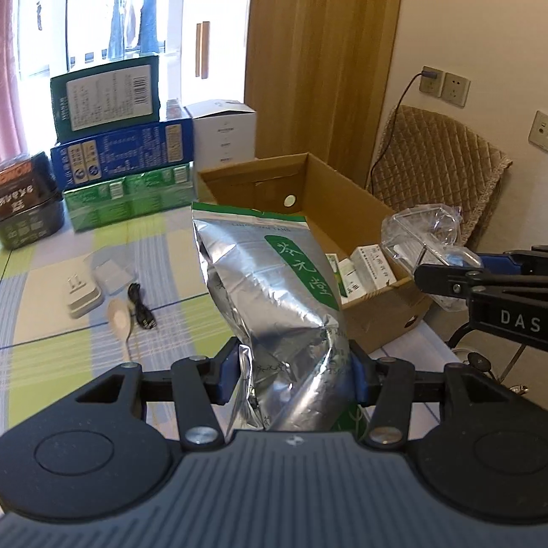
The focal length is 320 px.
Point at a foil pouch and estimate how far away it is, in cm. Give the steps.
Location: (267, 287)
Edge pixels: (230, 326), (339, 294)
Apparent size = √((339 - 230)² + (326 - 294)²) = 114 px
Physical size ≈ 5.0 cm
Distance from the camera = focal length · physical size / apparent size = 320 · 5.0 / 114 = 14.0 cm
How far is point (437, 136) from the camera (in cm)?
72.7
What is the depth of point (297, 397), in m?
0.113
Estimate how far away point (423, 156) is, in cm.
78.4
